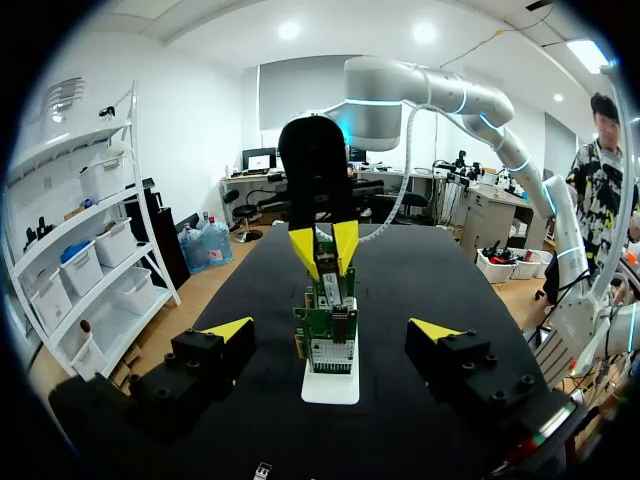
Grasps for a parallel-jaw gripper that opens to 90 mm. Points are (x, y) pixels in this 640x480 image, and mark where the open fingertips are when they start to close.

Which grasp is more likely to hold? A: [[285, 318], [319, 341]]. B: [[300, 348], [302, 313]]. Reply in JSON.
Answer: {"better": "B", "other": "slips"}

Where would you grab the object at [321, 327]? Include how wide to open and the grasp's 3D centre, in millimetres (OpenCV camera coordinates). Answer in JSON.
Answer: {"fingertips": [[284, 317], [360, 315]], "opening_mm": 73, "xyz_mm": [-7, 69, 193]}

